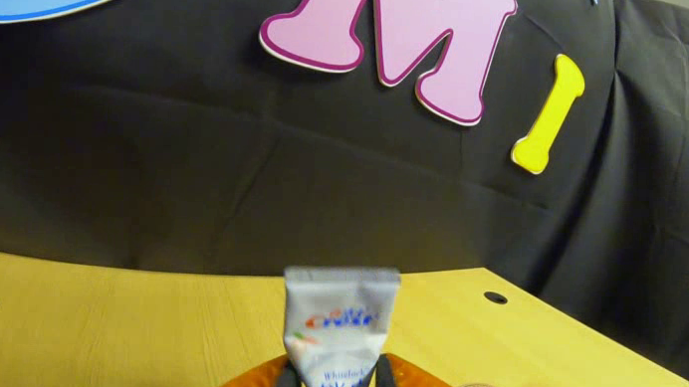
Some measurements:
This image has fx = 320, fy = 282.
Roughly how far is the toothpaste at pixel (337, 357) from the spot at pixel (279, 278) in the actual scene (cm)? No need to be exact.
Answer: 33 centimetres
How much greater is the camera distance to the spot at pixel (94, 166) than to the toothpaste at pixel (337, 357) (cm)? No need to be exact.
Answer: 14 centimetres
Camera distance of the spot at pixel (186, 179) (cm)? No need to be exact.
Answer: 31 centimetres
